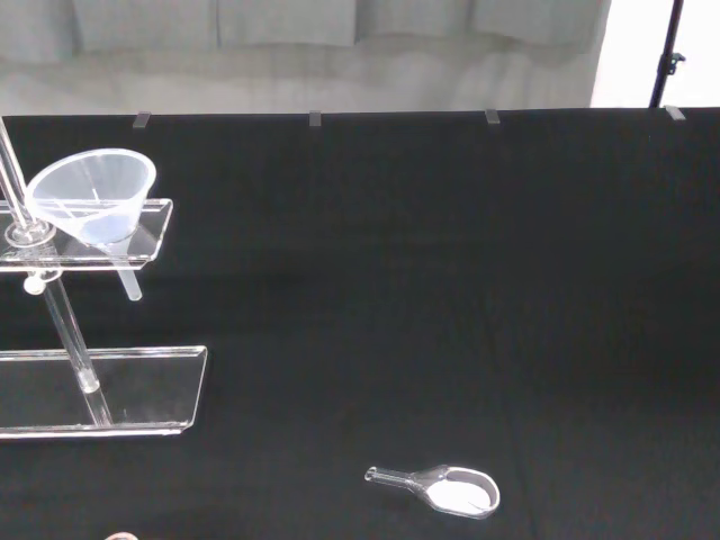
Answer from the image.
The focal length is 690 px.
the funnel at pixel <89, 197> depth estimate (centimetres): 52.0
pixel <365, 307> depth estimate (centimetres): 72.1
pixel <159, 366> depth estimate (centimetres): 65.1
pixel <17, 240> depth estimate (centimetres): 50.0
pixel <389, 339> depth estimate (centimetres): 68.6
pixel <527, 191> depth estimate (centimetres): 89.0
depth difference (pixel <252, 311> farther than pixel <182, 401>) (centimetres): 9.5
